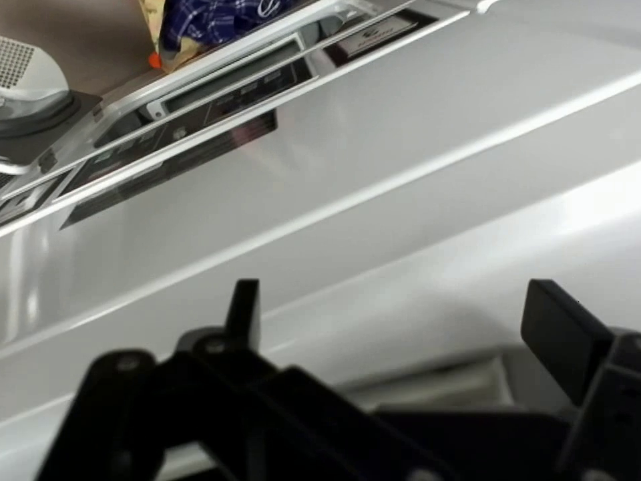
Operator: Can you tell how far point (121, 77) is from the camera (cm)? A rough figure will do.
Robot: The depth is 149 centimetres.
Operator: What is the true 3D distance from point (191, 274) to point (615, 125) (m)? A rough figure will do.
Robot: ~0.23 metres
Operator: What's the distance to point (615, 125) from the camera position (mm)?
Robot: About 234 millimetres from the camera.
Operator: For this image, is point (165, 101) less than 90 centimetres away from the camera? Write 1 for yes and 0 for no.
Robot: 0
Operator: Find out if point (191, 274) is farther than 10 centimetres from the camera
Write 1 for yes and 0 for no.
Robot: 1
